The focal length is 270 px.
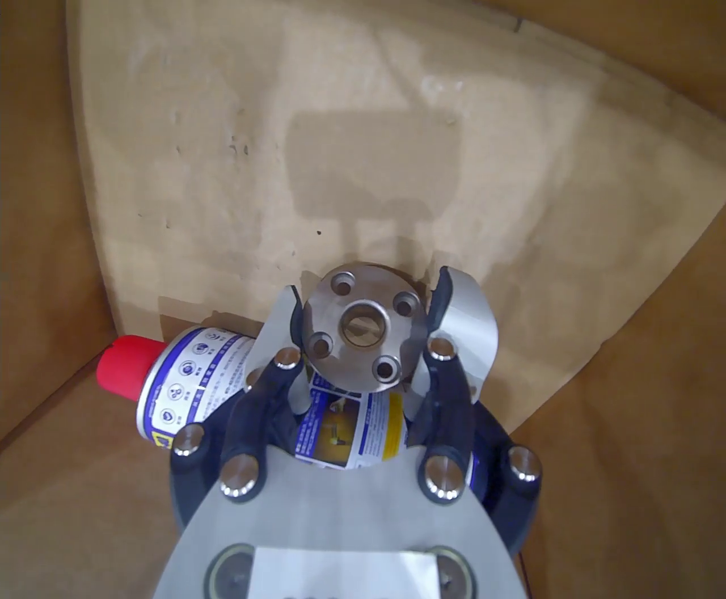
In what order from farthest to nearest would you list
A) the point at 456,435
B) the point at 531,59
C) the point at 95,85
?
the point at 95,85, the point at 531,59, the point at 456,435

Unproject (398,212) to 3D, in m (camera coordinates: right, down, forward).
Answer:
(0.020, -0.034, 0.118)

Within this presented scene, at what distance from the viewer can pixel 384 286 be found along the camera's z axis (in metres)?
0.117

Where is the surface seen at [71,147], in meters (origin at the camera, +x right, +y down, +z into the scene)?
(-0.133, -0.068, 0.117)

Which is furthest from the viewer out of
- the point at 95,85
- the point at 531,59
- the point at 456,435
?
the point at 95,85

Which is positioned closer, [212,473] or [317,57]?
[212,473]

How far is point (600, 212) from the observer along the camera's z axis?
0.347ft

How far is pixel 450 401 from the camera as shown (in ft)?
0.227

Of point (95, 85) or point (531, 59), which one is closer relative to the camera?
point (531, 59)

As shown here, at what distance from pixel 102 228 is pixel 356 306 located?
0.146 m

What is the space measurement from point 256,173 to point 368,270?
65 mm

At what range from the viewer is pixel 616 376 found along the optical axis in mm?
125

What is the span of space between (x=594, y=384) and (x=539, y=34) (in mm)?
161

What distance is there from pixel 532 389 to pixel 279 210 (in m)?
0.176

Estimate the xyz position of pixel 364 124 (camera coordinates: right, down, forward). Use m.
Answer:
(0.004, -0.064, 0.103)

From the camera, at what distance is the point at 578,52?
0.081 m

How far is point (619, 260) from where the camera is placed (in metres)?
0.114

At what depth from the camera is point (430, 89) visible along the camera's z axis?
0.308 ft

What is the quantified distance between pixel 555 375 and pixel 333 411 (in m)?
0.130

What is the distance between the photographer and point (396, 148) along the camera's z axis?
10.6 cm

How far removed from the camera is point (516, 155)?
3.96 inches

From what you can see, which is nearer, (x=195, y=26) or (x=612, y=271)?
(x=195, y=26)

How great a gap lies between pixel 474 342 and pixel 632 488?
106mm
